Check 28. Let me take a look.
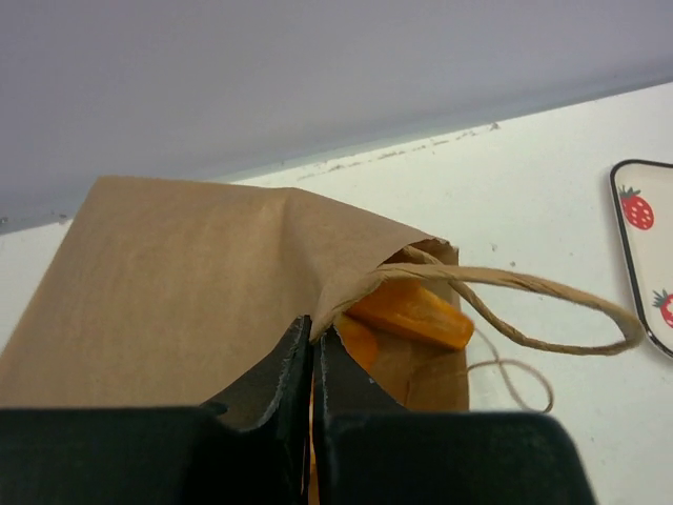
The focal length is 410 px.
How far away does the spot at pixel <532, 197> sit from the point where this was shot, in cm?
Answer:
50.2 cm
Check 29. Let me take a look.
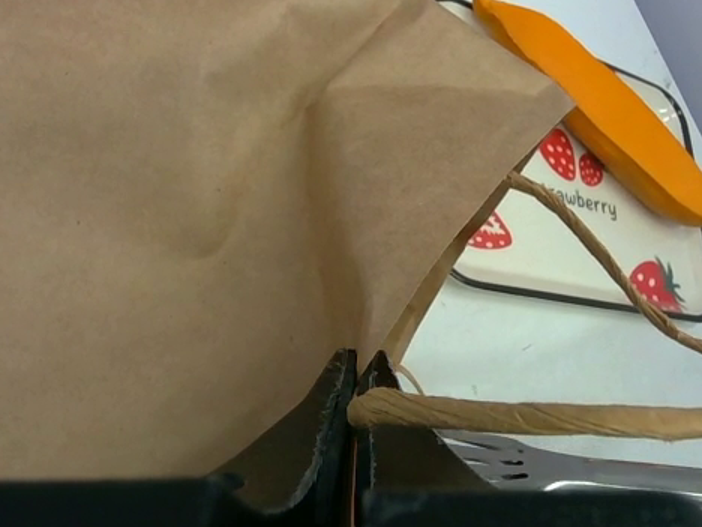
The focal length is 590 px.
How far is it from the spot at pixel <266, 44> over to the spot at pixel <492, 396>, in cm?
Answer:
30.3 cm
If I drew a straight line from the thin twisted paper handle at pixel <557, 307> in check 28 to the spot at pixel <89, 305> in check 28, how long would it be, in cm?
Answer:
45.8 cm
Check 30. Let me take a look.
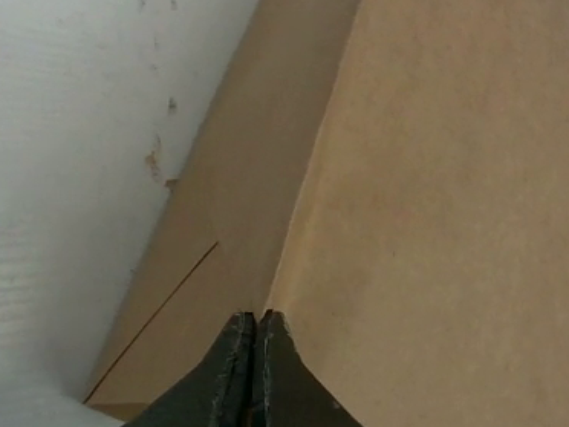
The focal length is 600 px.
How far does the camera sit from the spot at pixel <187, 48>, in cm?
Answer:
29.3 cm
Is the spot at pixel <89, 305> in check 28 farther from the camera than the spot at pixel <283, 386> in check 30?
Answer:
yes
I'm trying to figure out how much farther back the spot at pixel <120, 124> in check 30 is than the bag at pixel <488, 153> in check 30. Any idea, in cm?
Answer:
6.4 cm
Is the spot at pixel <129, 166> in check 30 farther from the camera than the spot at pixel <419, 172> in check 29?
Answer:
yes
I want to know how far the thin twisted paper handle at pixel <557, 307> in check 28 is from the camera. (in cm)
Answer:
42.7 cm
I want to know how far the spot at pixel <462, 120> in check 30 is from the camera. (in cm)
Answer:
19.3 cm
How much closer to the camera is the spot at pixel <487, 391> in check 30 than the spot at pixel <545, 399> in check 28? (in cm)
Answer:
20.3 cm
